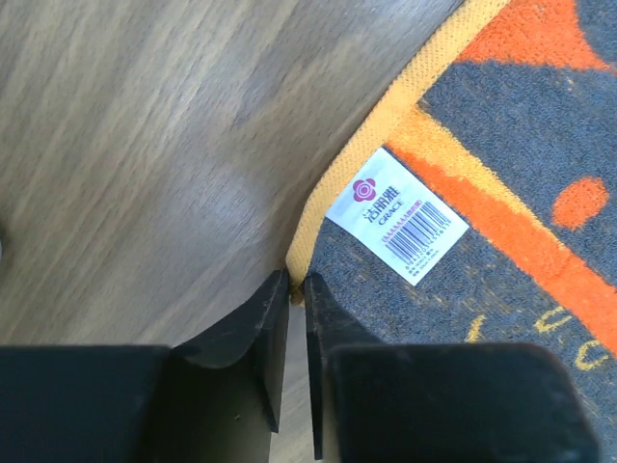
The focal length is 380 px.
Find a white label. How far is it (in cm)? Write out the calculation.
Position in the image: (387, 207)
Opposite edges: (352, 180), (440, 259)
Size in the image = √((440 - 352)² + (259 - 180)²) = 118 px
Real size ≈ 4.6 cm
Distance from the camera = focal length · real size / size in the image = 380 · 4.6 / 118 = 14.8 cm
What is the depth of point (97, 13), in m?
0.118
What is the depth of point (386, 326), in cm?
15.5
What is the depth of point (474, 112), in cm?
12.6
